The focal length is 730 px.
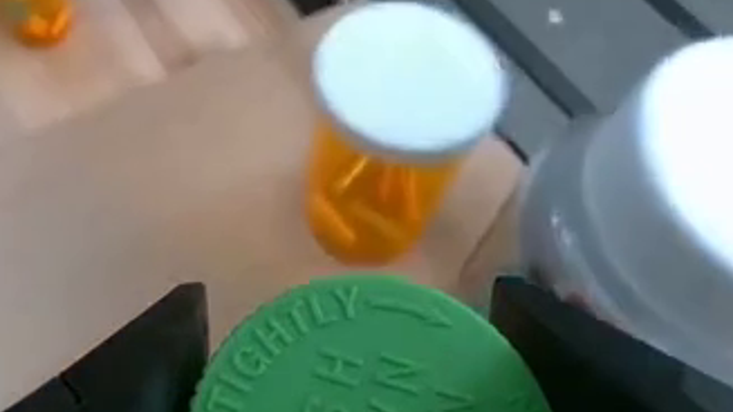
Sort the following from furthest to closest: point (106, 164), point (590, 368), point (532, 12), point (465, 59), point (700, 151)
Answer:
1. point (532, 12)
2. point (106, 164)
3. point (465, 59)
4. point (700, 151)
5. point (590, 368)

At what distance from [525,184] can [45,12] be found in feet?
1.115

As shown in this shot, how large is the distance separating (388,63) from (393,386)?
0.340 ft

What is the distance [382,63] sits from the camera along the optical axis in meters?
0.168

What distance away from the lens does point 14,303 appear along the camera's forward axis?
196 millimetres

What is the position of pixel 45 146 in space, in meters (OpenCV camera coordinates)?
(-0.100, -0.019, 0.217)

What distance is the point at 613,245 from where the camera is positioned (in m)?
0.119

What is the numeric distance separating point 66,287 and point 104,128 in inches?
2.12

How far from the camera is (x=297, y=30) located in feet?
0.835

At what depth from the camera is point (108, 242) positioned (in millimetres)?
207

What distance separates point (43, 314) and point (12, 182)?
4.3cm

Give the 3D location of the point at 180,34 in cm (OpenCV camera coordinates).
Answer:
(-11.1, -10.2, 42.3)

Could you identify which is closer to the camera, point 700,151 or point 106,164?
point 700,151

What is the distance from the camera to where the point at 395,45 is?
17.0cm

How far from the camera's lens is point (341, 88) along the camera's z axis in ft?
0.533

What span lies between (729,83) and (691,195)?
0.018m

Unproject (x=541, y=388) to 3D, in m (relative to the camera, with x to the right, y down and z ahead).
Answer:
(0.020, 0.021, 0.088)

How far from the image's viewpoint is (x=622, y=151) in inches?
4.52

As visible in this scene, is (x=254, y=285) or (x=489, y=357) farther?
(x=254, y=285)

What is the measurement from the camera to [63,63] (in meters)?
0.399

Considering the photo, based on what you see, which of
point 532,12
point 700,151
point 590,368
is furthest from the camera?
point 532,12

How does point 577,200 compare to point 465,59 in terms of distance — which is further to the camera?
point 465,59

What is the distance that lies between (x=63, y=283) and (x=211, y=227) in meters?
0.045
